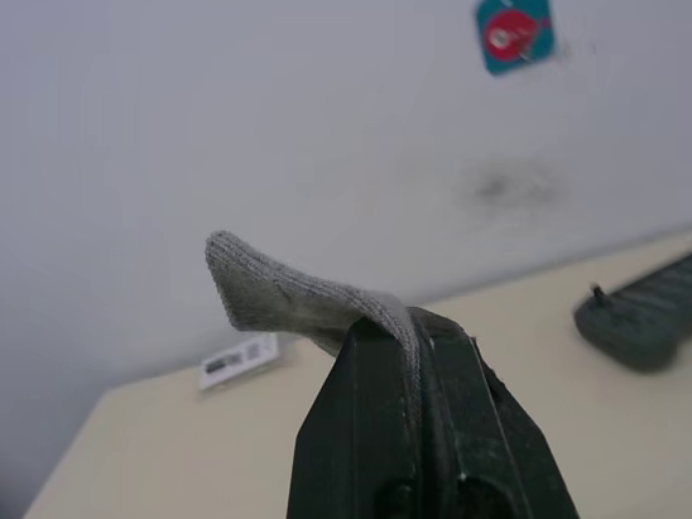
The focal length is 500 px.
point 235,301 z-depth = 9.7 cm
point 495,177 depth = 56.5 cm
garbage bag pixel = not in this picture
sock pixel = 292,296
